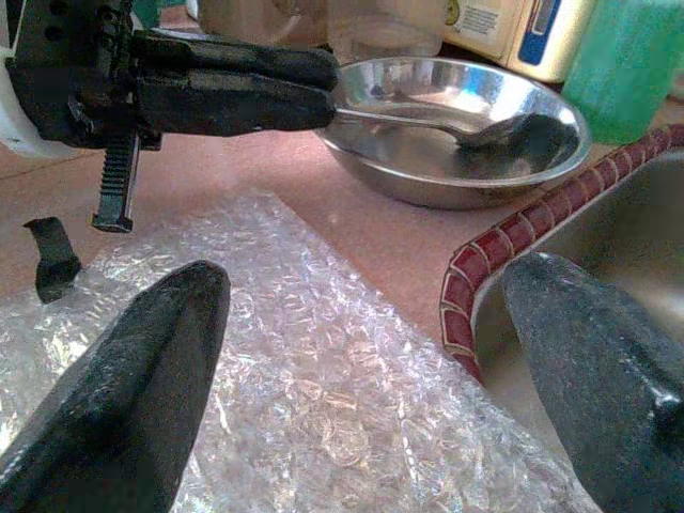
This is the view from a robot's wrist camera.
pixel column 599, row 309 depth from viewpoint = 7.1 cm.
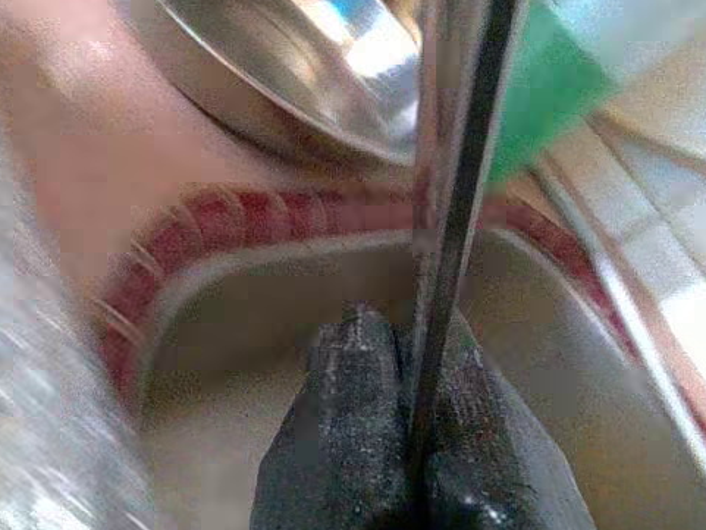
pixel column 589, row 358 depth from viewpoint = 35.9 cm.
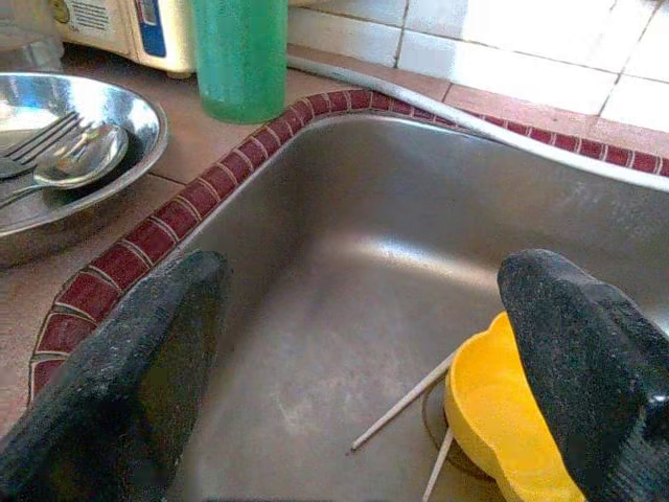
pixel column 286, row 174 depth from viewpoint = 30.6 cm.
